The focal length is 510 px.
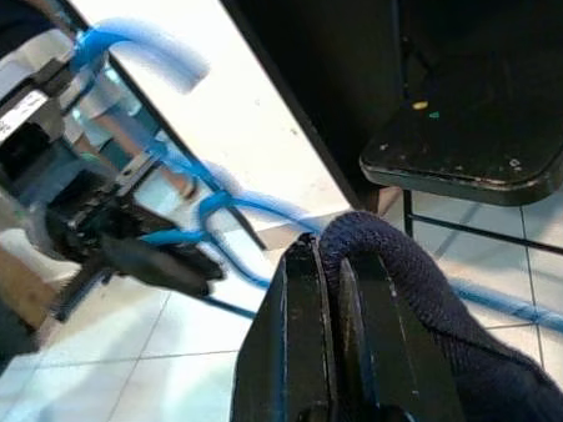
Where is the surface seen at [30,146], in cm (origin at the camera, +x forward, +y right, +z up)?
(22.4, -11.2, 2.9)

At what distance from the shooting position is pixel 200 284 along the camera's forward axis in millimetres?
218

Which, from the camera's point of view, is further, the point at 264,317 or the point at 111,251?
the point at 111,251

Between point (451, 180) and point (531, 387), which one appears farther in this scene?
point (451, 180)

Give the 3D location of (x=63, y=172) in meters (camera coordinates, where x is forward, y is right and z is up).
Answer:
(0.253, -0.110, 0.019)

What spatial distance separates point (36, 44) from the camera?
23.0cm

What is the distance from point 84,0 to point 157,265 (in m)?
0.983

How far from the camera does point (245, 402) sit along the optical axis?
2.76 inches

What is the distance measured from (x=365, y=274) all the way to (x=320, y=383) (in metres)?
0.025

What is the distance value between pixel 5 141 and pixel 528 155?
68.0 cm

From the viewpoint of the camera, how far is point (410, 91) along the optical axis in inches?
36.87

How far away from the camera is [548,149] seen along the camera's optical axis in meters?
0.695

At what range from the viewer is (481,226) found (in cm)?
105.3

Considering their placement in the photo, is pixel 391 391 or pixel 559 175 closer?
pixel 391 391

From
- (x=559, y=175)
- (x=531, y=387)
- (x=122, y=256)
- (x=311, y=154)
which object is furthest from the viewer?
(x=311, y=154)

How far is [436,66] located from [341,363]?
3.142 feet

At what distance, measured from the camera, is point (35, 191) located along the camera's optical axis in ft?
0.807

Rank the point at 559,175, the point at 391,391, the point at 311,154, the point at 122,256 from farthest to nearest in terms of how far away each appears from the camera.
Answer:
the point at 311,154 > the point at 559,175 > the point at 122,256 > the point at 391,391

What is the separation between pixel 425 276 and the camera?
0.105 metres

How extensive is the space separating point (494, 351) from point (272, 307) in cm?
4.9

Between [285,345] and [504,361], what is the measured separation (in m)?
0.051

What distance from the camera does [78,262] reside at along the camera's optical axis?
26.3cm

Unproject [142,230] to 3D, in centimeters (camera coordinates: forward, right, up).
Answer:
(24.9, -6.8, -0.9)
